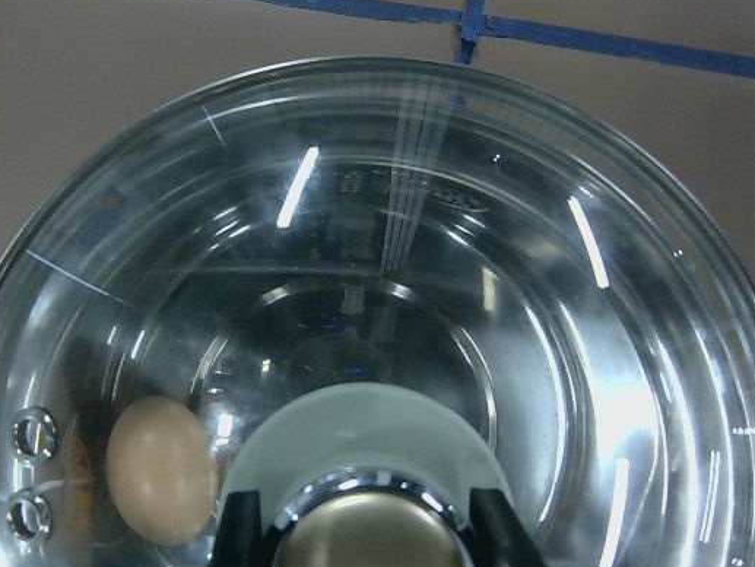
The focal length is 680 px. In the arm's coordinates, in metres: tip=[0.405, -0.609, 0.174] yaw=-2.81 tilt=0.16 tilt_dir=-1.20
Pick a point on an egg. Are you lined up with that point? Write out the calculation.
Egg: pixel (161, 472)
Spot straight below the gripper: (362, 528)
Gap right in the picture ≈ -0.065 m
Gap up in the picture ≈ -0.003 m
Picture right, in the arm's axes = (cos(yaw), sin(yaw)) = (cos(-2.81), sin(-2.81)) = (-0.946, -0.326)
Picture up, in the arm's axes = (-sin(yaw), cos(yaw)) = (0.326, -0.946)
Move = gap right * picture right + gap up * picture up = -0.065 * (-0.946, -0.326) + (-0.003) * (0.326, -0.946) = (0.061, 0.024) m
Target = tip + move = (0.405, -0.609) + (0.061, 0.024) = (0.466, -0.585) m
Length of the move = sqrt(0.061^2 + 0.024^2) = 0.066 m
Lined up (within 0.02 m)? 0.066 >= 0.02, so no
